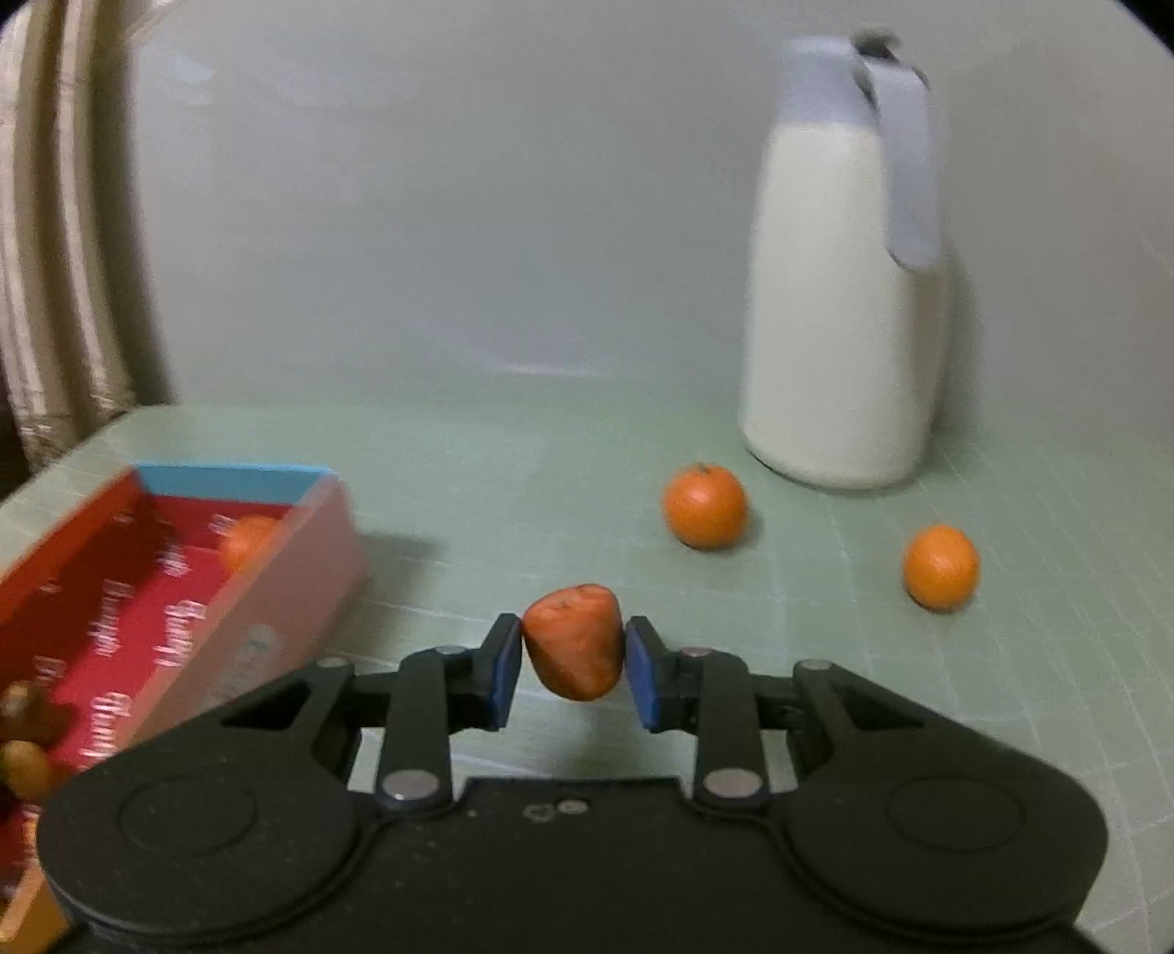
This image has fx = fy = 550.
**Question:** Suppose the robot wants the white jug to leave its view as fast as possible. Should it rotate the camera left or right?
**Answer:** left

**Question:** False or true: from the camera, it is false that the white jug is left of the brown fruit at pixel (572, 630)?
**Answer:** true

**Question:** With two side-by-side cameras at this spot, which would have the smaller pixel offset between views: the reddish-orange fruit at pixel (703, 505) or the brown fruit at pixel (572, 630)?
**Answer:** the reddish-orange fruit

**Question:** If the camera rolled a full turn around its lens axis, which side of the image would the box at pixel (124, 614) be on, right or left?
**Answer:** left

